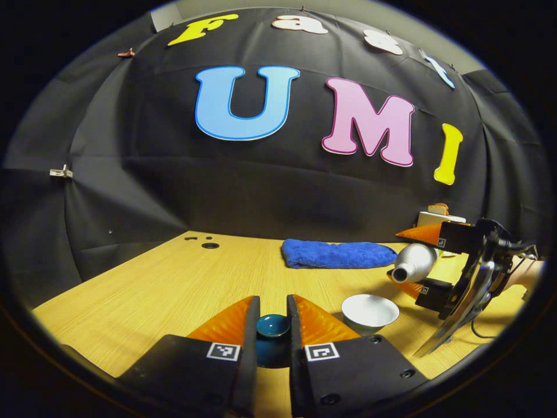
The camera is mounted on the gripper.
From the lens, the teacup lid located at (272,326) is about 9.7 centimeters away.
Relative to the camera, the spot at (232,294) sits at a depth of 27.1 centimeters.
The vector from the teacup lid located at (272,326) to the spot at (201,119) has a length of 57.9 centimeters.
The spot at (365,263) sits 42.5 centimeters from the camera.
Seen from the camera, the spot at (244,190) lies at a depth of 56.2 centimeters.
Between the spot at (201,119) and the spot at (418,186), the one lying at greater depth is the spot at (418,186).
